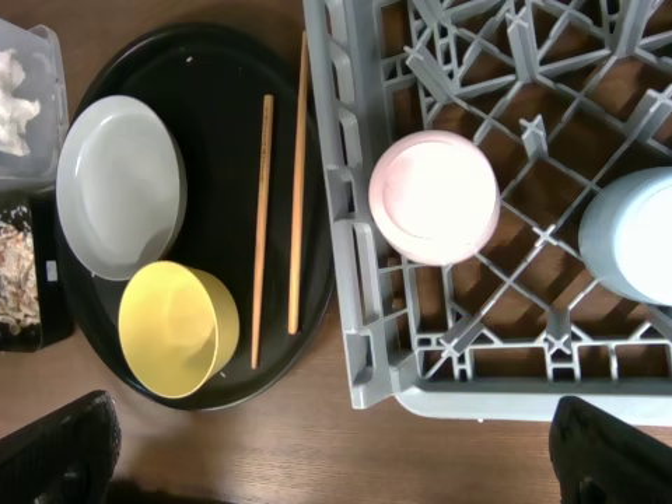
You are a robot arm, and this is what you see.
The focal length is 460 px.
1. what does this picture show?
a top-down view of a grey dish rack holding a pink cup and a blue one, next to a black tray with a yellow cup, a white oval dish and a pair of chopsticks.
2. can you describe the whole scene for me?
a grey plastic rack sits on a brown wooden surface with a pink cup and a light blue cup in it. to its left is a round black tray carrying two chopsticks, a yellow cup and a whitish oval dish. at the far left there's a clear container with something white in it and a black one with shredded-looking bits, and dark gripper fingers poke in at the bottom corners.
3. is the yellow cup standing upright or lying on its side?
lying on its side
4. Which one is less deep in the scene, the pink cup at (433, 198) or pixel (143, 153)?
pink cup at (433, 198)
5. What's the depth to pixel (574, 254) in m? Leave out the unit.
0.292
